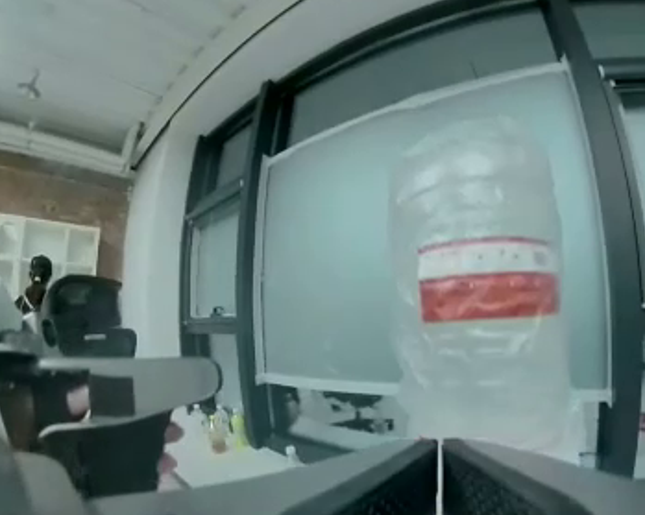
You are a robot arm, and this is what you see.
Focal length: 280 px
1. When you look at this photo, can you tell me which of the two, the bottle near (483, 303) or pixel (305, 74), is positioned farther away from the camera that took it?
Pixel (305, 74)
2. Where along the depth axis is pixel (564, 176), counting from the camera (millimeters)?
656 mm
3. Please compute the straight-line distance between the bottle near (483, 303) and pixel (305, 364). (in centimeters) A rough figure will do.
115 cm
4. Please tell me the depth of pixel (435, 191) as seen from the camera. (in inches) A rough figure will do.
13 in
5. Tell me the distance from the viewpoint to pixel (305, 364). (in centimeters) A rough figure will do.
129 cm
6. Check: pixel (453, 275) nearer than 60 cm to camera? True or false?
True
